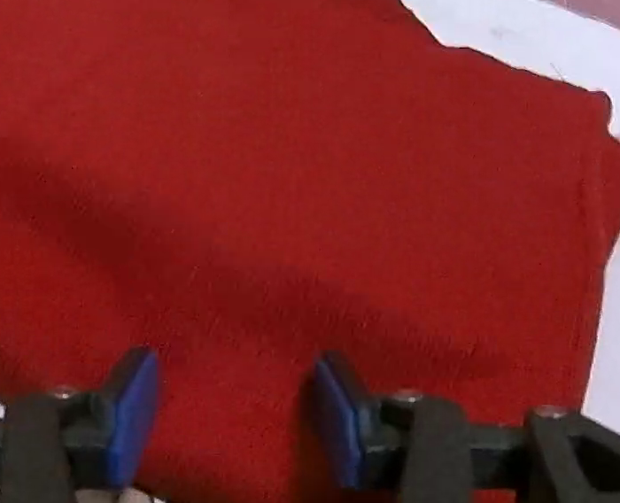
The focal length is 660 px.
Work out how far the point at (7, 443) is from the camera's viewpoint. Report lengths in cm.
Somewhere near 7.9 cm.
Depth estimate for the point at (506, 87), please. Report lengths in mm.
Close to 282 mm.
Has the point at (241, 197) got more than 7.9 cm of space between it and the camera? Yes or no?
Yes
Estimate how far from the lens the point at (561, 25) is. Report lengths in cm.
About 41.0 cm from the camera.
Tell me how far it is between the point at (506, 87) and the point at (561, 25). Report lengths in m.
I get 0.174 m.
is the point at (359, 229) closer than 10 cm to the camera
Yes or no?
No
